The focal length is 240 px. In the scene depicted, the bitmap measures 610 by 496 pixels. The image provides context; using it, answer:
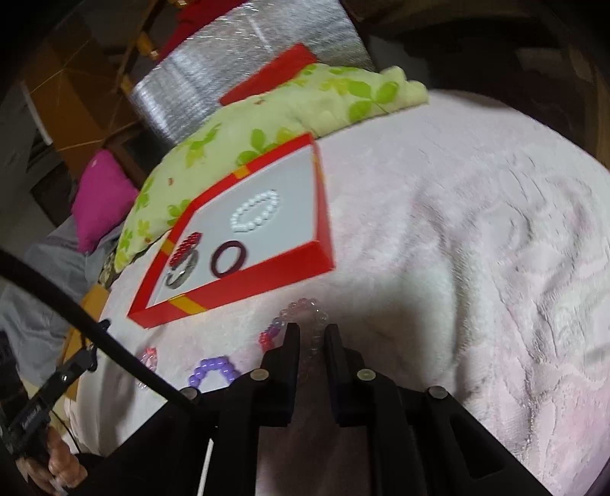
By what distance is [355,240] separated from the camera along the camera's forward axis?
0.575 ft

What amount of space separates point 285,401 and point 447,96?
540mm

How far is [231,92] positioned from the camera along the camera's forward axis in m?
0.709

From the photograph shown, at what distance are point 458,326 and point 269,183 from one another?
293 millimetres

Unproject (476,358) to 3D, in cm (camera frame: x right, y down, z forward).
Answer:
(7.5, 4.0, 7.9)

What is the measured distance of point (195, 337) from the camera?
0.615 feet

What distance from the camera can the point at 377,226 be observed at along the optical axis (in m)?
0.175

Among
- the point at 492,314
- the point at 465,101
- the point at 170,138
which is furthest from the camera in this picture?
the point at 170,138

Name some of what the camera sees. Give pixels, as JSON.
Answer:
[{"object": "blurred pink bead bracelet", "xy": [305, 307]}]

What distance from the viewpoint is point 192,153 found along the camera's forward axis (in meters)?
0.413

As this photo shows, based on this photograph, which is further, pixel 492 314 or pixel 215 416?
pixel 492 314

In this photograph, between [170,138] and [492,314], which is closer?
[492,314]

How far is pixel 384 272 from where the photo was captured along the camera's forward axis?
0.144m

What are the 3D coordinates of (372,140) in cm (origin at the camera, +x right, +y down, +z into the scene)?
(8.8, -17.9, 28.5)

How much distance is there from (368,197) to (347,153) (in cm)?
12.0

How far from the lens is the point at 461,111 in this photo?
24.7 cm

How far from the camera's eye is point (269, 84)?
66.2 cm

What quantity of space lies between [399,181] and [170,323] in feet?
0.921
